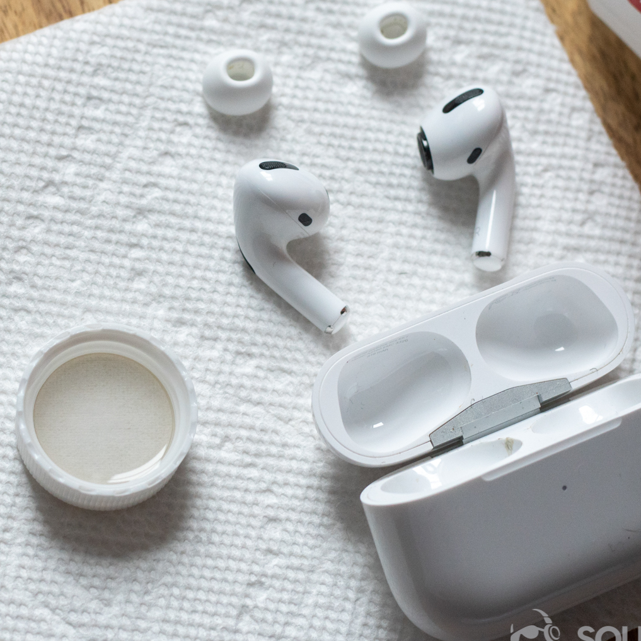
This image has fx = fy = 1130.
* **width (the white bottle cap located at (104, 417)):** 3 cm
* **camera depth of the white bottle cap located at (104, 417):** 19 cm
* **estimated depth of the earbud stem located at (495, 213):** 21 cm
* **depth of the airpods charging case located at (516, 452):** 19 cm
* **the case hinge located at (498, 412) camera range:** 19 cm
